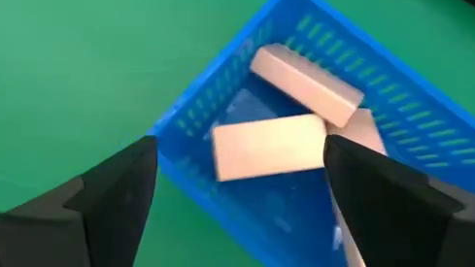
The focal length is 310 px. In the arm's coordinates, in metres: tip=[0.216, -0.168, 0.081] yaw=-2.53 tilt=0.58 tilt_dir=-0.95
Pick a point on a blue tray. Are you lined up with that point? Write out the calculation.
Blue tray: pixel (188, 136)
Where the gripper would land: (229, 151)
Offset right in the picture ≈ -0.021 m
Offset up in the picture ≈ 0.009 m
Picture right, in the arm's axes = (cos(yaw), sin(yaw)) = (cos(-2.53), sin(-2.53)) = (-0.819, -0.574)
Picture up, in the arm's axes = (-sin(yaw), cos(yaw)) = (0.574, -0.819)
Move = offset right × picture right + offset up × picture up = -0.021 × (-0.819, -0.574) + 0.009 × (0.574, -0.819) = (0.022, 0.005) m
Target = tip + move = (0.216, -0.168) + (0.022, 0.005) = (0.238, -0.163) m
Distance to move = √(0.022² + 0.005²) = 0.023 m
Lined up (within 0.02 m)? 0.023 ≥ 0.02, so no
